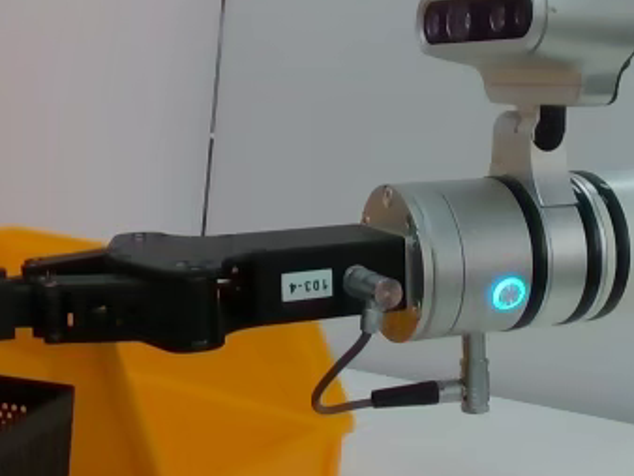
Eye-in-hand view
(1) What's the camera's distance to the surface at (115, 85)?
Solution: About 790 mm
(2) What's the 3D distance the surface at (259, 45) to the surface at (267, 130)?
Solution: About 67 mm
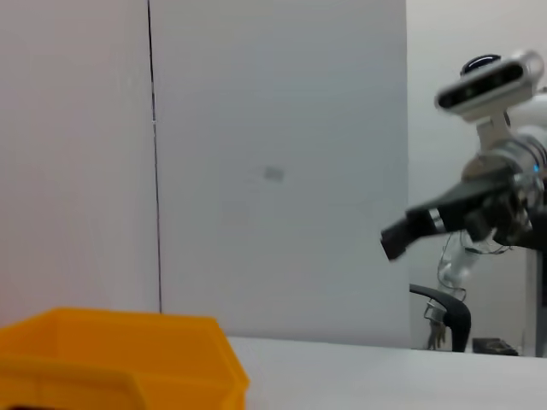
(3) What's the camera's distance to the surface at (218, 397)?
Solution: About 478 mm
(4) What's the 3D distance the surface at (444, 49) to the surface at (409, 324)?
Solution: About 1930 mm
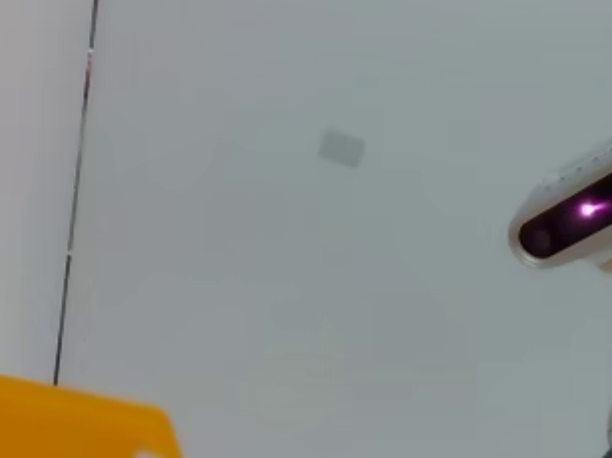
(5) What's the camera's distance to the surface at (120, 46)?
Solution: About 902 mm
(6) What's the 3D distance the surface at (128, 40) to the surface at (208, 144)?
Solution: About 100 mm
